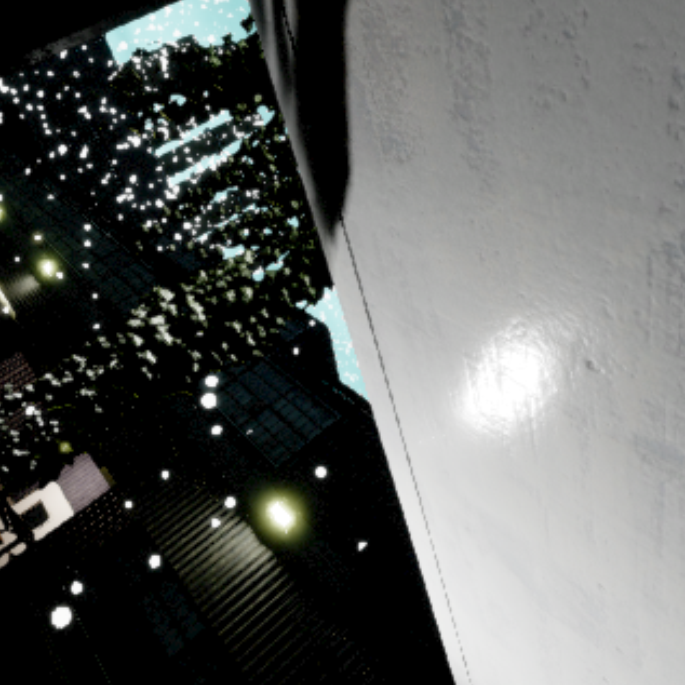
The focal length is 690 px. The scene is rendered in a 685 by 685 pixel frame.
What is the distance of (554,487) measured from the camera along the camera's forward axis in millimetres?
3399

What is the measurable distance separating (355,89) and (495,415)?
5.52 feet

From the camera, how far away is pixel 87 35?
2.18m

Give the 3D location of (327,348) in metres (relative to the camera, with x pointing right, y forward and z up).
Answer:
(-0.48, 19.79, -0.09)

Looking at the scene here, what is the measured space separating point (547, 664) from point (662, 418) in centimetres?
296

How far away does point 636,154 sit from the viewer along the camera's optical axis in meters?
1.93

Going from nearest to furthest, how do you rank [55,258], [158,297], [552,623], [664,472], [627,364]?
[627,364] → [664,472] → [158,297] → [552,623] → [55,258]

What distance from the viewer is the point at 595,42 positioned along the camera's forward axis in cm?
181

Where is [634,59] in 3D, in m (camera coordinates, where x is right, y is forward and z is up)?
(0.75, 1.76, 0.74)

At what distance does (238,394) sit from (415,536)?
347 inches

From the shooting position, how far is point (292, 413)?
43.1 ft

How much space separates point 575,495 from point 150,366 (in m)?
2.18

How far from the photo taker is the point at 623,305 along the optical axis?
7.63 ft

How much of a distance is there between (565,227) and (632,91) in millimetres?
570

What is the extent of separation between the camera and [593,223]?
2206 mm

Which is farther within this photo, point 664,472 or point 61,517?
point 61,517

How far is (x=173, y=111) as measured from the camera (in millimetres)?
2988

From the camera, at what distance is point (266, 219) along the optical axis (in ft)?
11.6

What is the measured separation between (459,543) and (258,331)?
2.10m

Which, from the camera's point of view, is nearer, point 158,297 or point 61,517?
point 158,297

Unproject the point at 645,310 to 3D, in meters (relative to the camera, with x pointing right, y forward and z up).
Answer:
(0.96, 2.26, 0.12)

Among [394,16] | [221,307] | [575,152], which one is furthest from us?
[221,307]
